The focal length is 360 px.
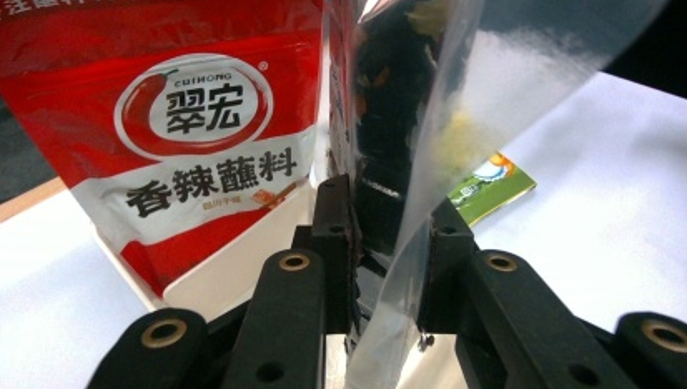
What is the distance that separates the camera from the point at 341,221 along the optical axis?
0.081 meters

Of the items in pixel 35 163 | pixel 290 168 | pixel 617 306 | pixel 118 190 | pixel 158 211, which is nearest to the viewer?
pixel 118 190

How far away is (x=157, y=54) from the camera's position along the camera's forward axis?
0.174 metres

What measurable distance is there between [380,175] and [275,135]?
0.175 m

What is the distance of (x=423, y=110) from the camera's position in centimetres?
6.5

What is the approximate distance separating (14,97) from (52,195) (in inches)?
10.13

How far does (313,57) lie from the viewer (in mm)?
217

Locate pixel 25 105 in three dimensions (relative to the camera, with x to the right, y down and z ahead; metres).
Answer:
(-0.141, -0.040, 0.159)

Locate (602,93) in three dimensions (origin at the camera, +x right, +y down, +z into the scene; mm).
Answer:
(350, -136, 484)

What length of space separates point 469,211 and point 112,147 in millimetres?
275

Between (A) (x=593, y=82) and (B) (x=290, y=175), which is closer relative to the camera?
(B) (x=290, y=175)

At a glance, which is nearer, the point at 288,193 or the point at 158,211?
the point at 158,211

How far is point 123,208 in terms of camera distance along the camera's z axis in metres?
0.217

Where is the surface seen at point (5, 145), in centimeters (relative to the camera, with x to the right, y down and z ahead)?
(-123.2, -17.9, 130.6)

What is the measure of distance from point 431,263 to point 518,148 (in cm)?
38.3

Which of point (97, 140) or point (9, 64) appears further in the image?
point (97, 140)

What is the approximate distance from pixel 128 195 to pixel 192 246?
6.4cm

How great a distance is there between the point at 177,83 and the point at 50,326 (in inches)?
8.77

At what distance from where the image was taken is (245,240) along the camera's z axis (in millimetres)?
254

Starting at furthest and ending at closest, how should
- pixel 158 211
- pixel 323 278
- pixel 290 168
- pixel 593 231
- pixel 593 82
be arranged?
pixel 593 82, pixel 593 231, pixel 290 168, pixel 158 211, pixel 323 278

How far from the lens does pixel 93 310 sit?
279mm

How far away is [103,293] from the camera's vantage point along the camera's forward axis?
28.8cm

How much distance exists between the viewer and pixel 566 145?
0.414 m
